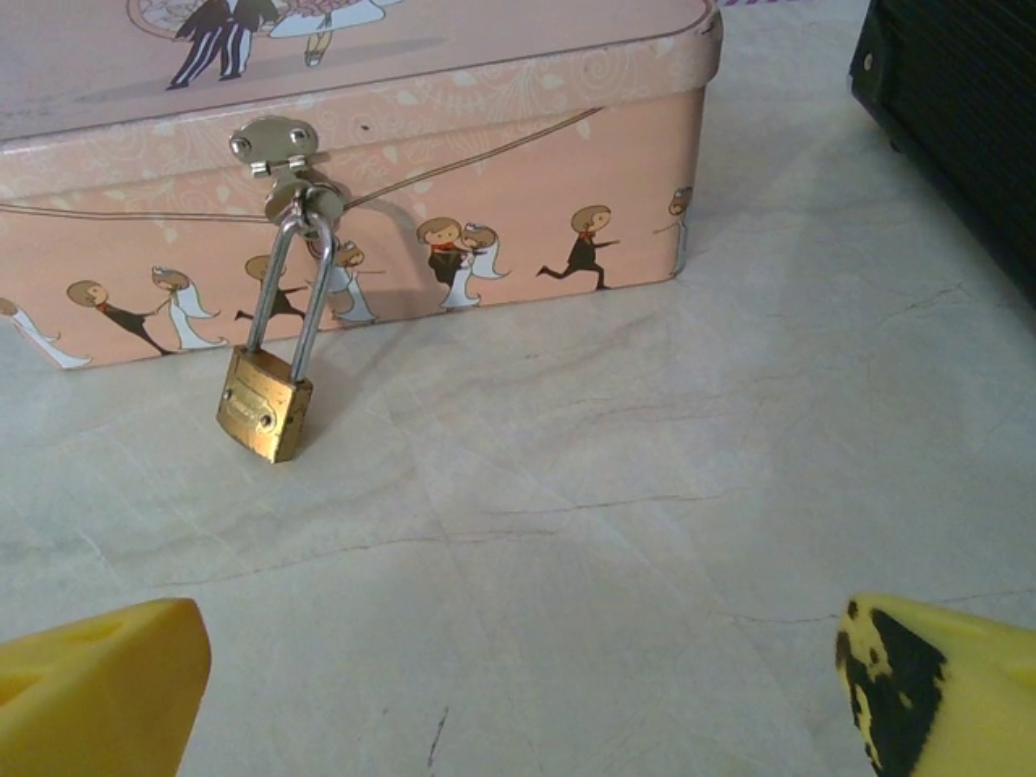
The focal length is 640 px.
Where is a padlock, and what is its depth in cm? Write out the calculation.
Pixel: (263, 407)
Edge pixels: (251, 448), (314, 212)
Apparent size = √((314 - 251)² + (448 - 212)²) = 244 px
Physical size ≈ 7.2 cm
Distance = focal length · physical size / apparent size = 640 · 7.2 / 244 = 18.9 cm
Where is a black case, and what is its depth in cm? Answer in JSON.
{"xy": [955, 114], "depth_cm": 21.1}
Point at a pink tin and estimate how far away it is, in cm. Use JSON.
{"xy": [488, 180], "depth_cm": 18.5}
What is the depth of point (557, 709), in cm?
14.5
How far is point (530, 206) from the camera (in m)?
0.194
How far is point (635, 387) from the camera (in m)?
0.200
